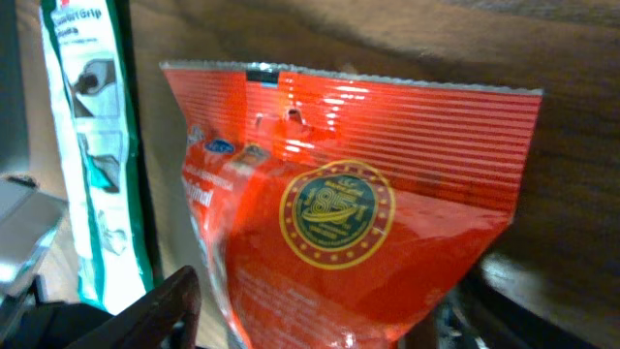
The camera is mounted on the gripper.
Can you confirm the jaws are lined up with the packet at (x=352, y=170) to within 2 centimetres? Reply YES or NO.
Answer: NO.
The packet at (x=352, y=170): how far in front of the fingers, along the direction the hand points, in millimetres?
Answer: 19
